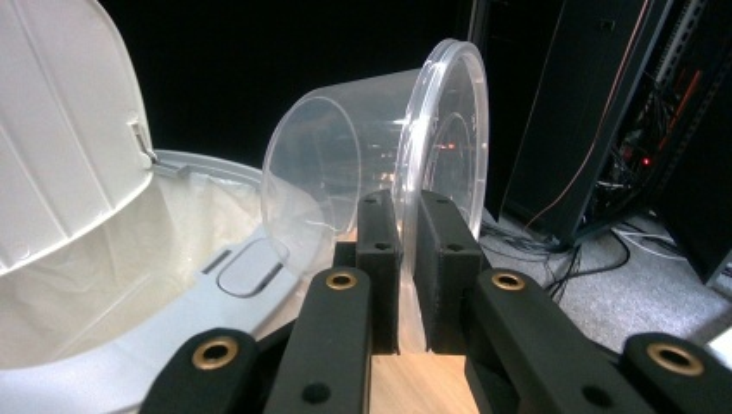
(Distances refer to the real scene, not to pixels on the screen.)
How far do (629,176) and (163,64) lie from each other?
1.806m

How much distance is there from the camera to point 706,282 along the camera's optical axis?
129.3 centimetres

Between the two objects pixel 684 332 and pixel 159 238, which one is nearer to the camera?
pixel 159 238

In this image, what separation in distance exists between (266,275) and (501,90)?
1.372 meters

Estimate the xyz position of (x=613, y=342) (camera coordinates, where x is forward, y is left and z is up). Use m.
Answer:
(1.210, -0.812, -0.440)

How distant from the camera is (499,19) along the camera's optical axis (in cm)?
126.1

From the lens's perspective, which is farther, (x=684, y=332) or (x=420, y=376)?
(x=684, y=332)

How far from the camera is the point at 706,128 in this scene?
1.455 metres

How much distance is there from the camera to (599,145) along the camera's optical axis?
1289 millimetres

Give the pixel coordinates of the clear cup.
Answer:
(380, 147)

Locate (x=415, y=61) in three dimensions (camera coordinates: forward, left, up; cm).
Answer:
(137.4, -18.8, 53.8)

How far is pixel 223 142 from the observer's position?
1184mm

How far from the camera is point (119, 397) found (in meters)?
0.127

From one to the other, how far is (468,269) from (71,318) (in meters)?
0.319

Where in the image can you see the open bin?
(173, 292)

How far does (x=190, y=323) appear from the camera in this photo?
0.150m

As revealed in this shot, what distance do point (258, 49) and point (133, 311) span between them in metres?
0.957

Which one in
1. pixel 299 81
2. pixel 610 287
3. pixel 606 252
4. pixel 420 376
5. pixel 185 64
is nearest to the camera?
pixel 420 376

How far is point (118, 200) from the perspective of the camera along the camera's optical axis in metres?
0.264
